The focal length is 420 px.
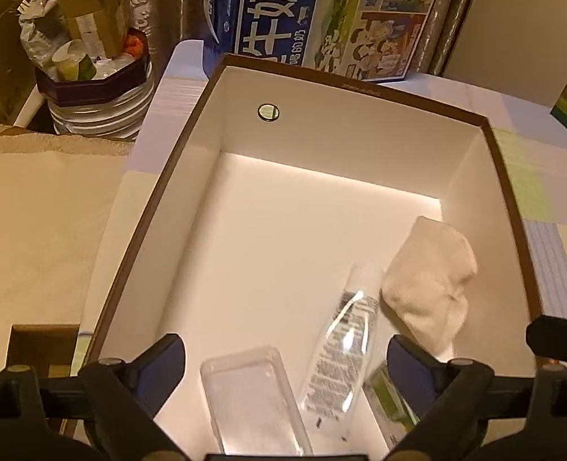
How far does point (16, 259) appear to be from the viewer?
0.614 m

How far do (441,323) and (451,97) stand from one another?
1.352 ft

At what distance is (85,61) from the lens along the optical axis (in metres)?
0.835

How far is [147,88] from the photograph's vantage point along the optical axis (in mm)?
1001

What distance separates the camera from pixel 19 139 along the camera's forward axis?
0.787m

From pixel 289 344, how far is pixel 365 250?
117 mm

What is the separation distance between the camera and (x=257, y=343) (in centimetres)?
30.9

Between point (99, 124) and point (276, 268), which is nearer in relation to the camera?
point (276, 268)

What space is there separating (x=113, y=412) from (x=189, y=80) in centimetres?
48.6

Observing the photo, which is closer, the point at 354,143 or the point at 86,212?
the point at 354,143

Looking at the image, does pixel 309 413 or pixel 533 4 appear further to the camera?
pixel 533 4

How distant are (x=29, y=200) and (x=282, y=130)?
571mm

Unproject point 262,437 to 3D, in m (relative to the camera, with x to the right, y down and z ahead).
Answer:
(-0.015, 0.142, 0.264)

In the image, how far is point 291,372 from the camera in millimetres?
298

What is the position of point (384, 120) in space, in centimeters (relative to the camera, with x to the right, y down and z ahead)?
(9.1, -10.1, 36.5)

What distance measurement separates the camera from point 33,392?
0.074 meters

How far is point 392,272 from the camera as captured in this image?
0.334 metres

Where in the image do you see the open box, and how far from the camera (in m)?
(343, 88), 0.347 m
